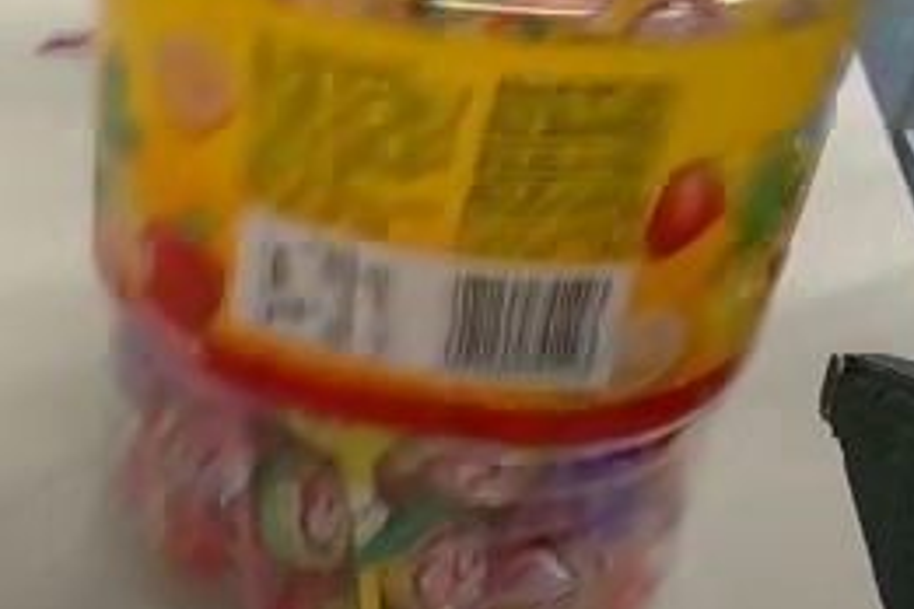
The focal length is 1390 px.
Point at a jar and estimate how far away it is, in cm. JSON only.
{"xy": [551, 173], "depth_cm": 19.1}
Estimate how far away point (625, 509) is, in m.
0.240
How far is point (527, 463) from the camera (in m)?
0.222
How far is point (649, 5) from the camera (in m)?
0.180
